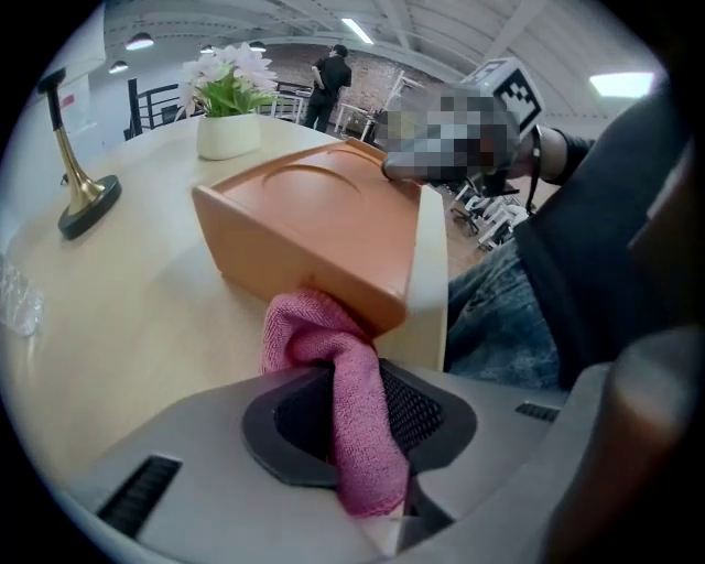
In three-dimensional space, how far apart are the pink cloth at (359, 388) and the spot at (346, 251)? about 79 millimetres
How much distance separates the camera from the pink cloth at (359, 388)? about 77 millimetres
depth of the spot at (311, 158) about 143 millimetres
